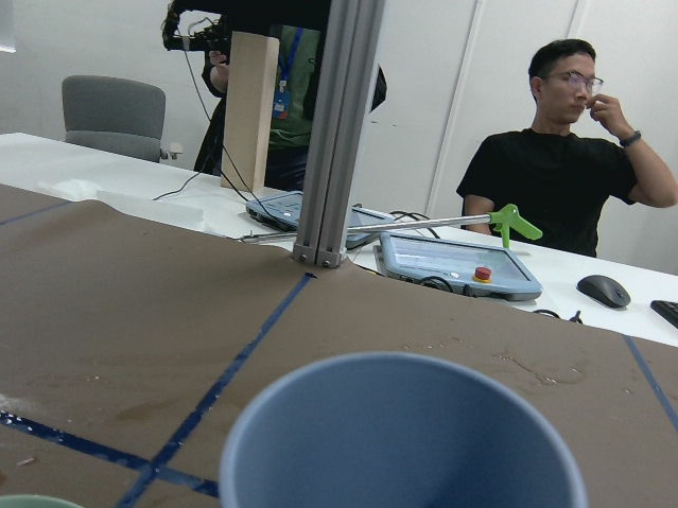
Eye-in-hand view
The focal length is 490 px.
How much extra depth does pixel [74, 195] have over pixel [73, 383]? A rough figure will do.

57 cm more distance.

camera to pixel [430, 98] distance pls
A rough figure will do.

239 cm from the camera.

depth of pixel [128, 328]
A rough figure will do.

The depth is 45 cm.

